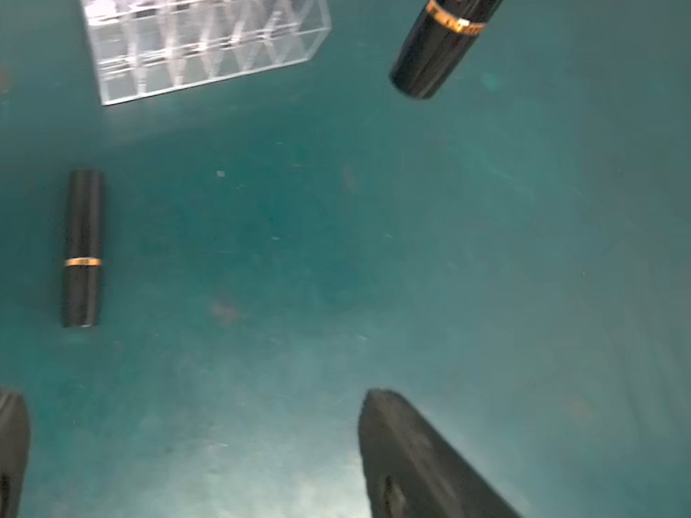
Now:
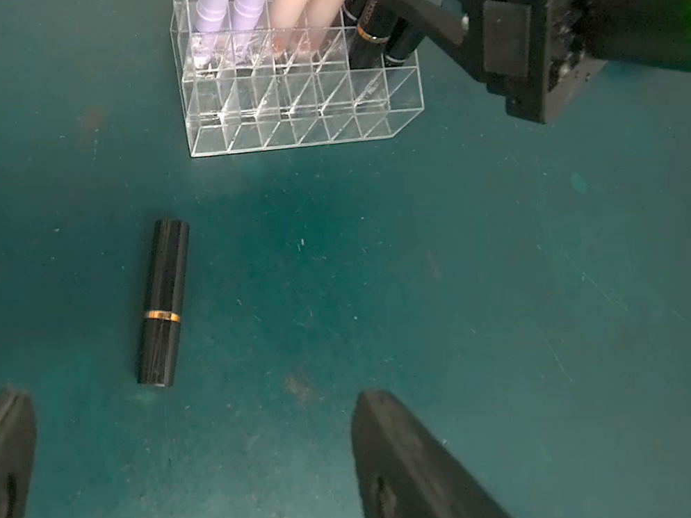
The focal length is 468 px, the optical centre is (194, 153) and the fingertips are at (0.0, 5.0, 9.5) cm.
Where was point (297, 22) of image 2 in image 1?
out of view
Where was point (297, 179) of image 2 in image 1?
[212, 113]
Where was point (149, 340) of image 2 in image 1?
[71, 286]
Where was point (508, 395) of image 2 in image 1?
[422, 290]
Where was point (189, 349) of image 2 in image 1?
[113, 289]
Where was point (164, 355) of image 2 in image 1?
[86, 298]
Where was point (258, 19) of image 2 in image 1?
out of view
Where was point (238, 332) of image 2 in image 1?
[161, 266]
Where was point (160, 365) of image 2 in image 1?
[84, 308]
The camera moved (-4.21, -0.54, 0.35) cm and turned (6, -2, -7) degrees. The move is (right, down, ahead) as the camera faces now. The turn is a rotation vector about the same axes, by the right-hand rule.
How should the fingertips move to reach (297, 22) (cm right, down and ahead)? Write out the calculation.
Same point in image 1: out of view, so can't triangulate
Depth: about 26.9 cm
Right of the camera: about 5.9 cm
Down from the camera: about -7.1 cm
From the fingertips = (right, down, depth) - fingertips = (5.9, -7.1, 26.9) - (0.0, 5.0, 9.5) = (5.9, -12.1, 17.4) cm
Between the fingers? no
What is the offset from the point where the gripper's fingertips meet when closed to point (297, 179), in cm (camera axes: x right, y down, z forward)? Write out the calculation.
Same point in image 1: (212, 113)
Lens distortion: small
Without the rotation = (212, 113) rotated by (-6, 2, 7) degrees = (230, 165)
Shift in x = 230 - 297 = -67 px
Pixels from centre = 230 - 194 = 36 px
Depth = (focal length * move right - pixels from centre * move ahead) / shift = (468 * (-4.21) - 36 * 0.35) / (-67) = (-1970.28 - 12.6) / (-67) = -1982.88 / (-67) = 29.6 cm
Right of the camera = (x - centre x) * depth / focal length = (297 - 194) * 29.6 / 468 = 6.5 cm
Down from the camera = (y - centre y) * depth / focal length = (179 - 153) * 29.6 / 468 = 1.6 cm
From the fingertips = (right, down, depth) - fingertips = (6.5, 1.6, 29.6) - (0.0, 5.0, 9.5) = (6.5, -3.4, 20.1) cm
Between the fingers? no
